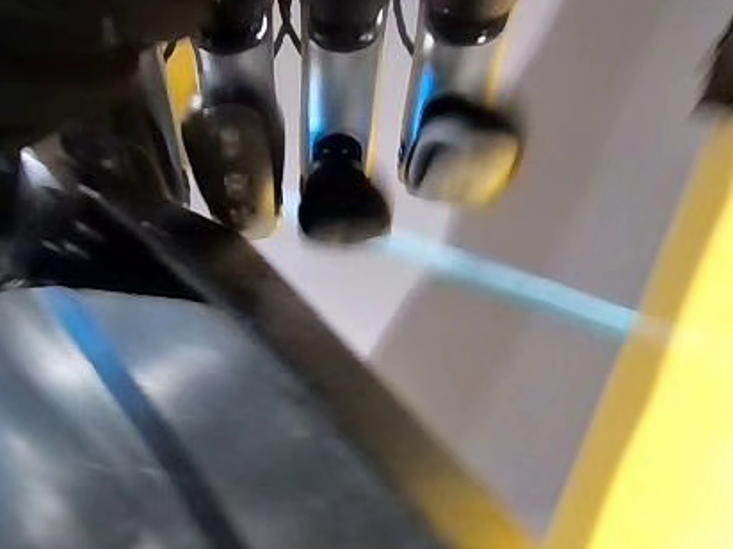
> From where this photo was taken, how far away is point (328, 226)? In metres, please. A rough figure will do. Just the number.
0.14
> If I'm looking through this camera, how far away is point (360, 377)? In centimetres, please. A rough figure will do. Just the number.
11
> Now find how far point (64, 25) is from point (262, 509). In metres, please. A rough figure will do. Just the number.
0.10
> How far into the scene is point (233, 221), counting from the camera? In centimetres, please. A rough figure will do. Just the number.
12
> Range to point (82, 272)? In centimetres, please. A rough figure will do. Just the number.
8
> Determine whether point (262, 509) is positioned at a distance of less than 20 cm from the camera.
yes
